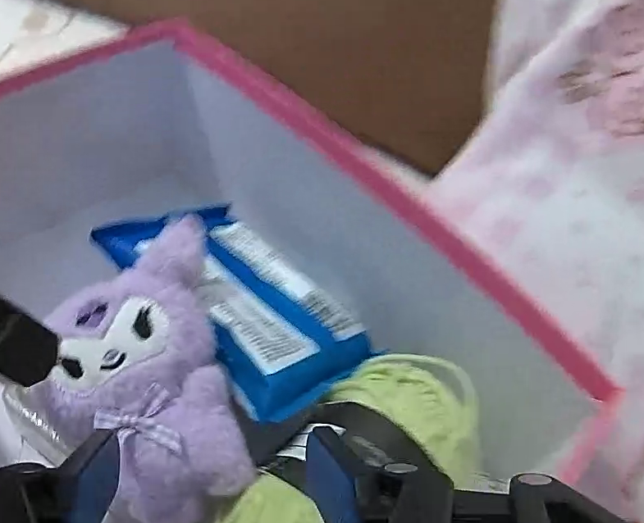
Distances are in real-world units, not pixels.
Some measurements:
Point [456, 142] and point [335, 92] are 91 mm apart.
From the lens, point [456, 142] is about 371 mm away.
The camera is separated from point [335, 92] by 407 mm.
